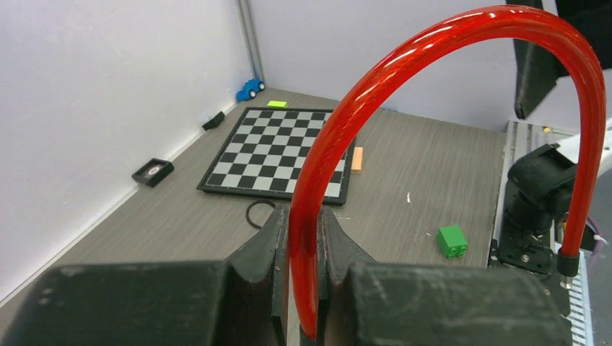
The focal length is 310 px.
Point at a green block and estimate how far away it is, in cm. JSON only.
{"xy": [451, 239], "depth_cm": 49.9}
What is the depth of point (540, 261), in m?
0.480
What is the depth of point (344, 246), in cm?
9.3
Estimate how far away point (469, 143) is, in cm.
70.9
